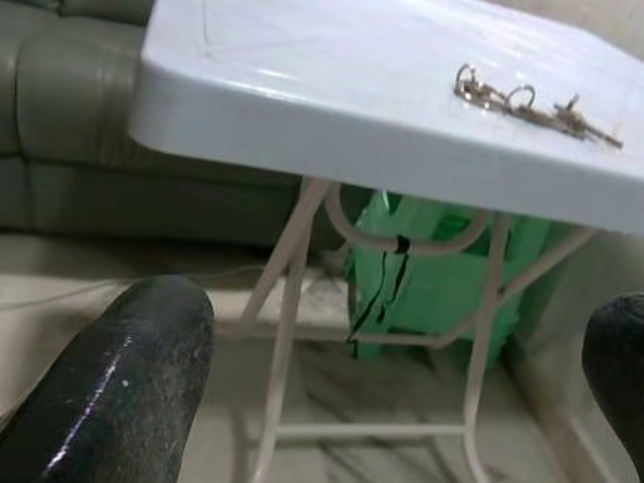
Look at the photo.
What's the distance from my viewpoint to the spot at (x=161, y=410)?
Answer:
Measured from the camera, the spot at (x=161, y=410) is 7.7 cm away.
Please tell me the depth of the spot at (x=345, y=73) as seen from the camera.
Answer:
Seen from the camera, the spot at (x=345, y=73) lies at a depth of 42.7 cm.
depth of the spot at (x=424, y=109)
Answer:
The distance between the camera and the spot at (x=424, y=109) comes out to 38.7 cm.
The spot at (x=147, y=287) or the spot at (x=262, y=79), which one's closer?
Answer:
Between the spot at (x=262, y=79) and the spot at (x=147, y=287), the one more in the foreground is the spot at (x=147, y=287).
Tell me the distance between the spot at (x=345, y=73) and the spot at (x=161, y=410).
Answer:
The real-world distance between the spot at (x=345, y=73) and the spot at (x=161, y=410) is approximately 37.9 cm.
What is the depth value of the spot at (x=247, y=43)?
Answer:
Relative to the camera, the spot at (x=247, y=43) sits at a depth of 43.3 cm.
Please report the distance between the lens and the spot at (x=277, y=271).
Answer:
From where the picture was taken, the spot at (x=277, y=271) is about 84.3 cm away.
